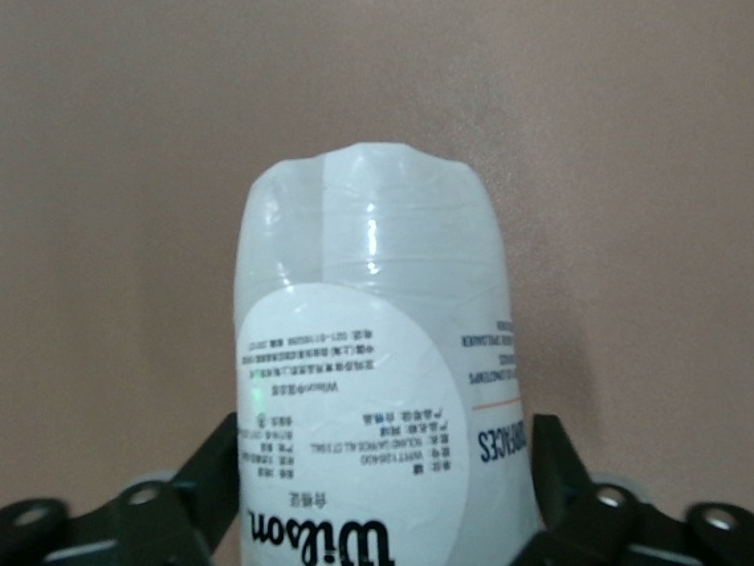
**Am I, at my fingertips, closer than 3 centimetres to the can at (379, 367)? Yes or no?**
No.

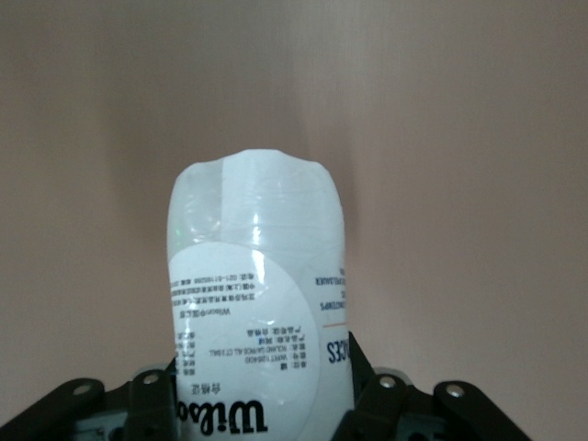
**Am I, at my fingertips, closer than 4 centimetres to the can at (255, 313)? Yes or no?**
No.

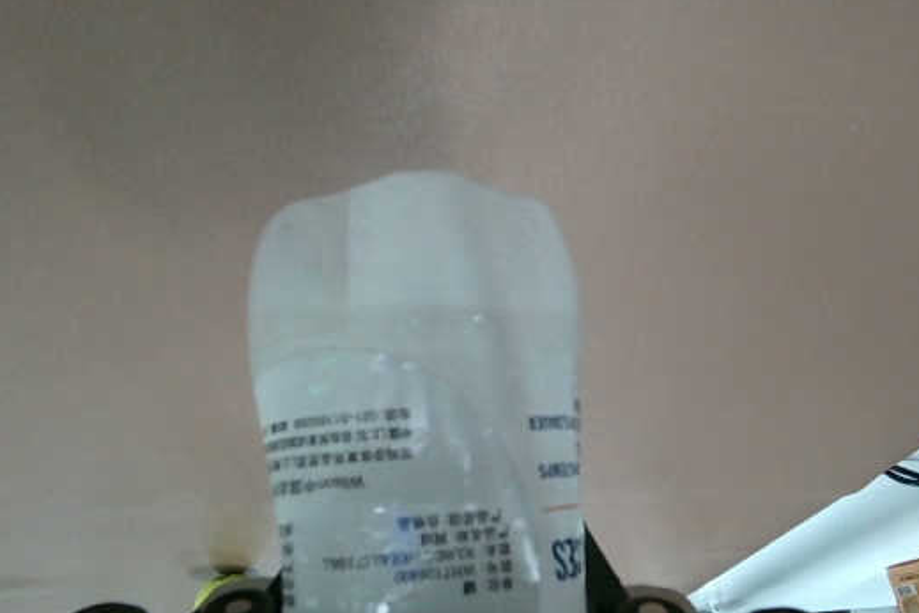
**Am I, at my fingertips, closer than 5.3 centimetres to the can at (418, 537)? Yes or no?**
No.

